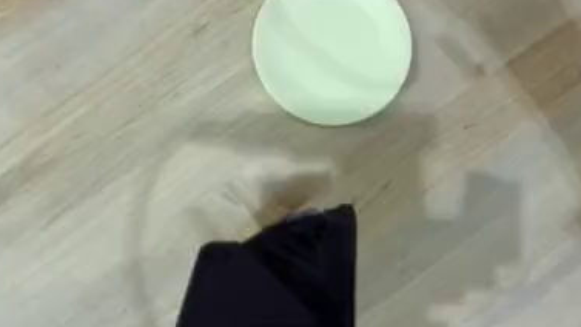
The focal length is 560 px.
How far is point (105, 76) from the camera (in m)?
0.40
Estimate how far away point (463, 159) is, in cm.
42.1
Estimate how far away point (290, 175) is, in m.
0.41
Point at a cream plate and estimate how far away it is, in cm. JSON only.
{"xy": [330, 45], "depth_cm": 40.9}
